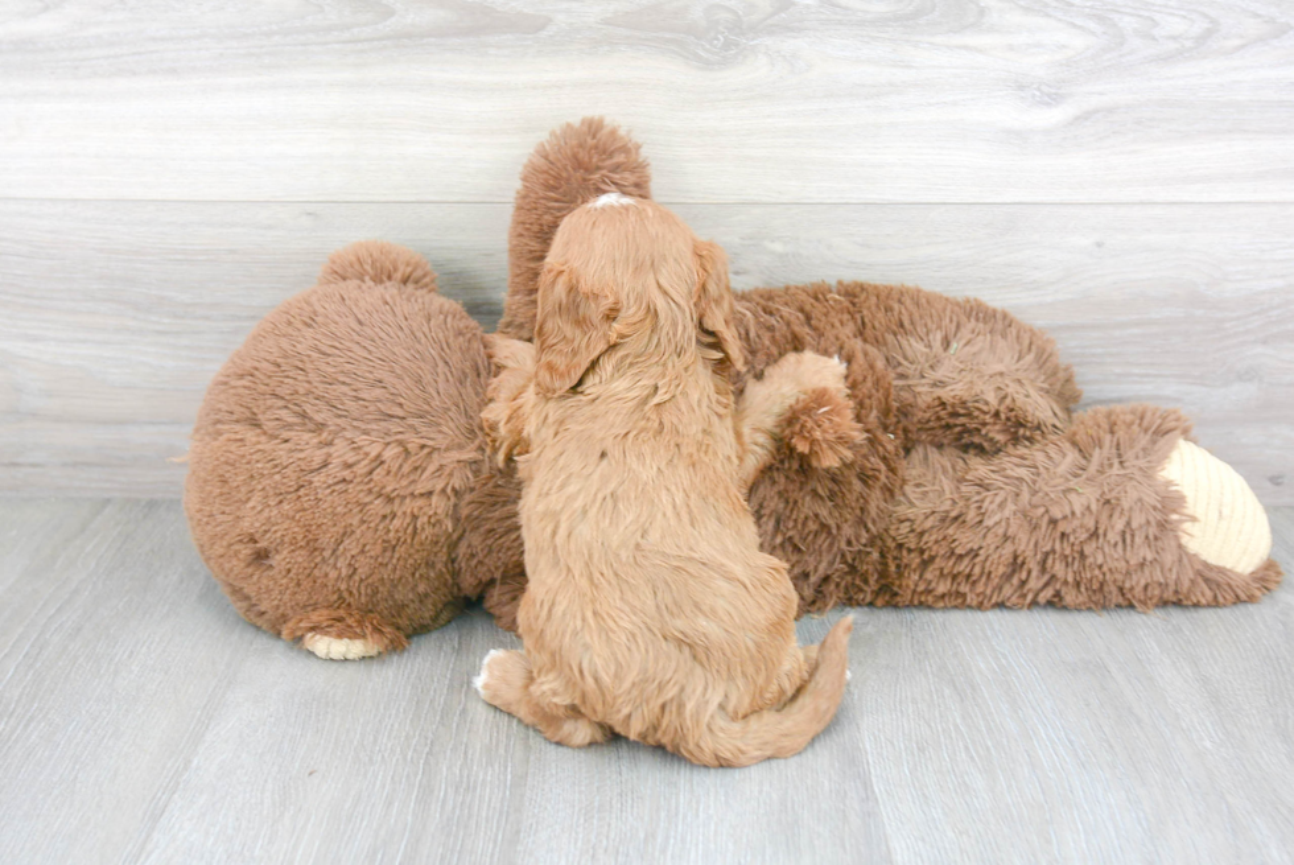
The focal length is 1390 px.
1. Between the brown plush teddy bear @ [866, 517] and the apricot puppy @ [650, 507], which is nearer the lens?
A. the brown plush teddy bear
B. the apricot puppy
B. the apricot puppy
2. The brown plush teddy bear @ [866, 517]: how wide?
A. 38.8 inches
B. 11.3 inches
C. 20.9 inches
B. 11.3 inches
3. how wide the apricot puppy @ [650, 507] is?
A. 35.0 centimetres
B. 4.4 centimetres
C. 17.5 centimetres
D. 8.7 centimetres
C. 17.5 centimetres
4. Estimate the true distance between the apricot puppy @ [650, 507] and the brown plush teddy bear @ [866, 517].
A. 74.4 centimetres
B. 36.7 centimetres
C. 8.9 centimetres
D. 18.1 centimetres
D. 18.1 centimetres
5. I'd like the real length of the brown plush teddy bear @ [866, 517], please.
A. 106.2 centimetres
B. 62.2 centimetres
B. 62.2 centimetres
